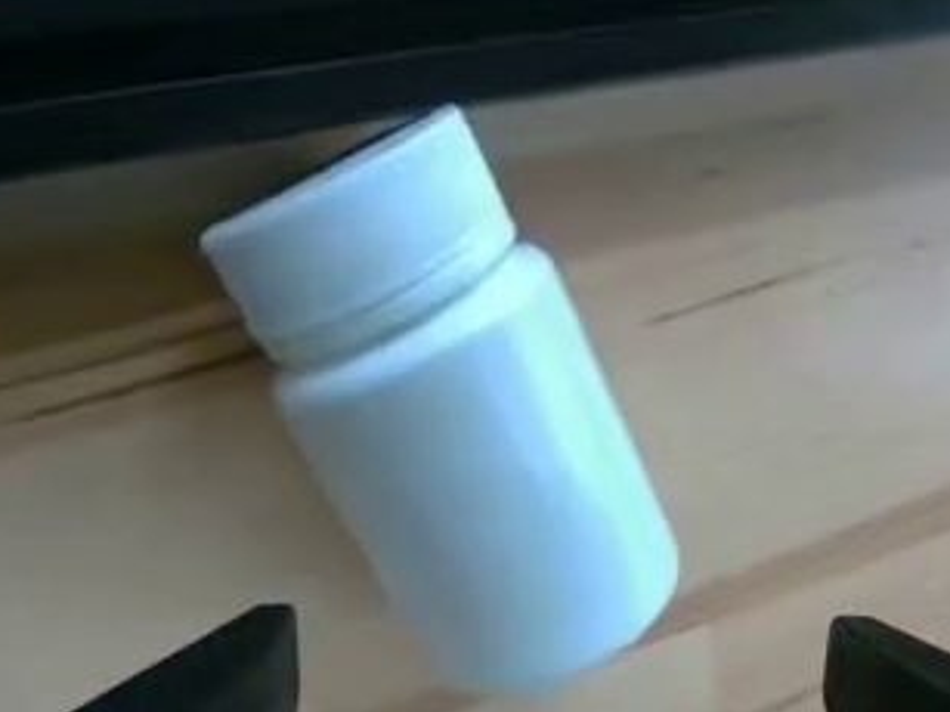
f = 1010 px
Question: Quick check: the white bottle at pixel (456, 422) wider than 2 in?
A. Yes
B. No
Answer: B

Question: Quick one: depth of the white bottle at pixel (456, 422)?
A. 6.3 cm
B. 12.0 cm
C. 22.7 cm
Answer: B

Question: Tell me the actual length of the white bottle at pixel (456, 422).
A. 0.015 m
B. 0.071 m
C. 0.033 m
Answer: B

